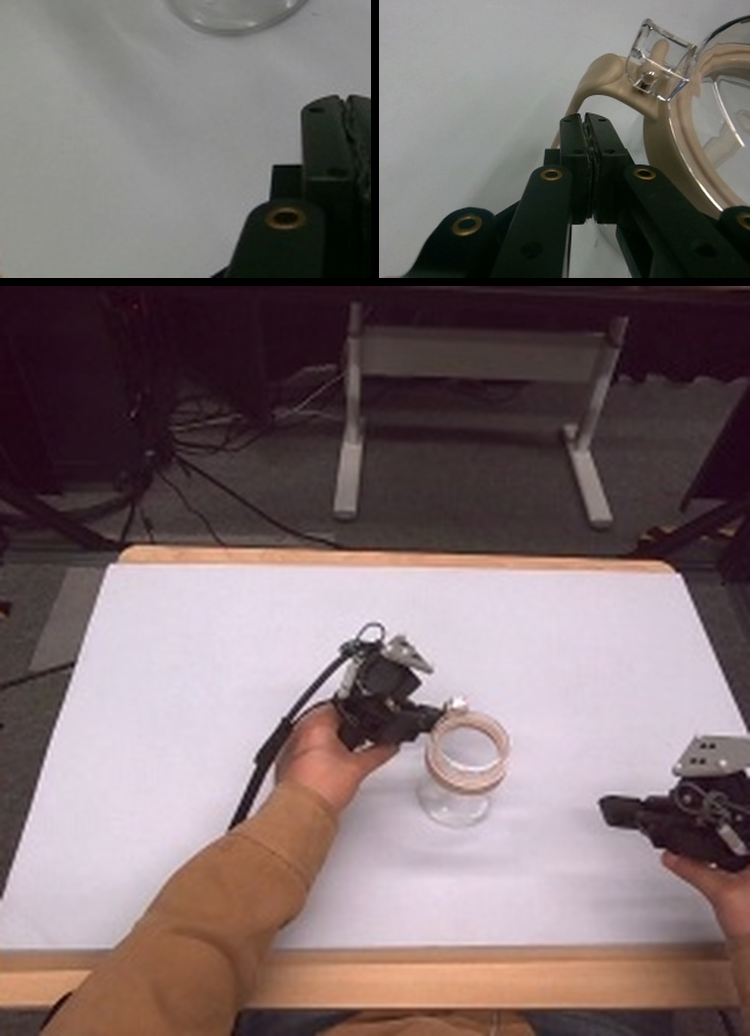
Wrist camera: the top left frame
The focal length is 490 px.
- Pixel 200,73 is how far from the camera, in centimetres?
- Approx. 21.4 cm.
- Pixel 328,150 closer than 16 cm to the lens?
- Yes.
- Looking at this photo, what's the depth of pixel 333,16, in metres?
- Approx. 0.205 m.
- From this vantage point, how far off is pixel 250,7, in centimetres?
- Approx. 20.2 cm.
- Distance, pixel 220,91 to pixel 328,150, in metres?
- Approx. 0.126 m.
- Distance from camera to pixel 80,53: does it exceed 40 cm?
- No.
